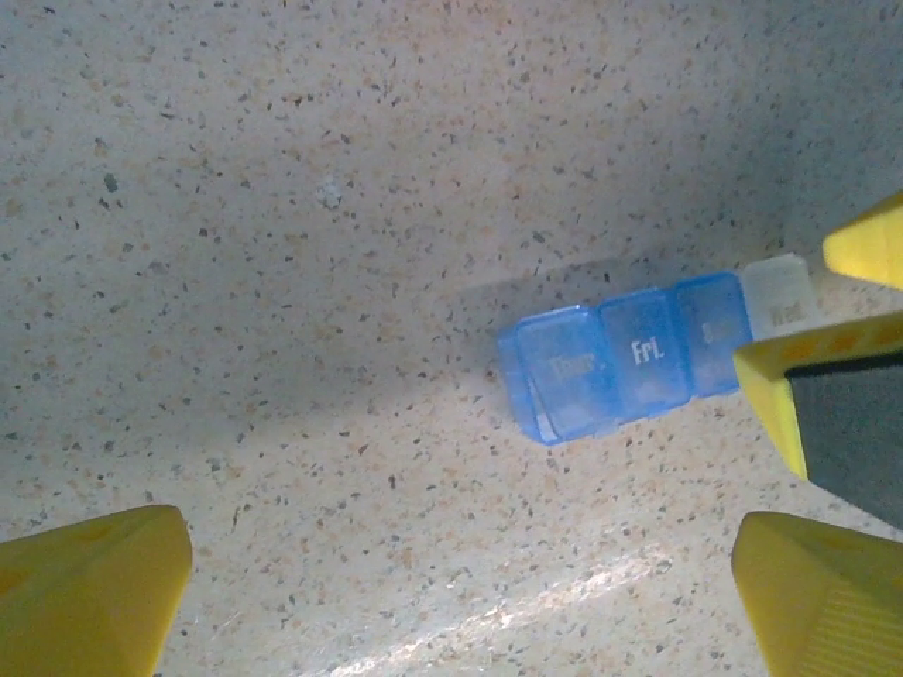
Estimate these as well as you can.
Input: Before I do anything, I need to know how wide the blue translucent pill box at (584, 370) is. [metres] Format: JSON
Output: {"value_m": 0.039}
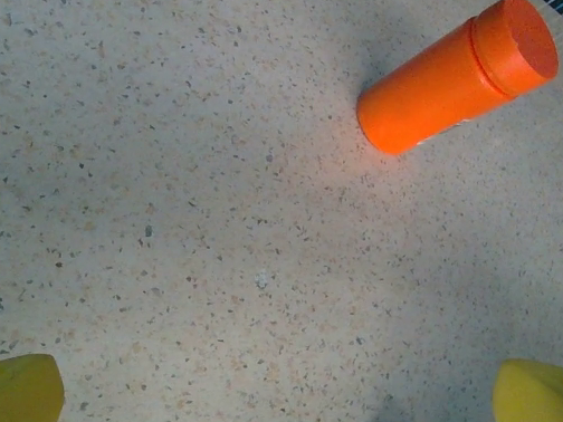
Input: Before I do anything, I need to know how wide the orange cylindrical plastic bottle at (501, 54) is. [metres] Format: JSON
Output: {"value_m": 0.049}
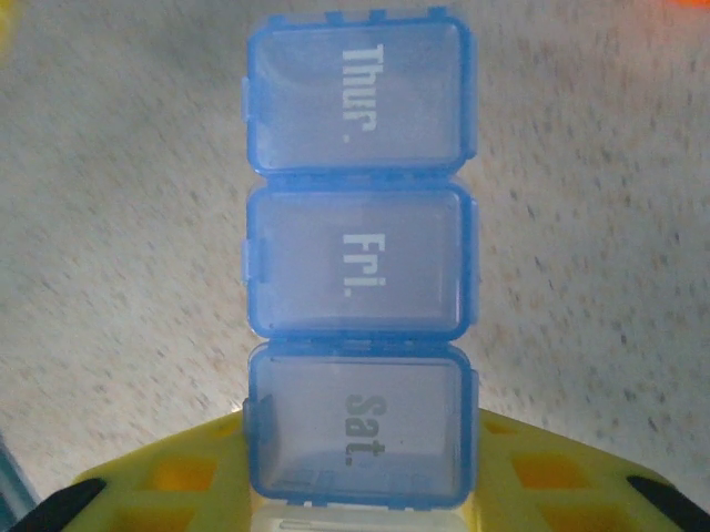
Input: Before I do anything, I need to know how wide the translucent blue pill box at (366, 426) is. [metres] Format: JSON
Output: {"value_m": 0.027}
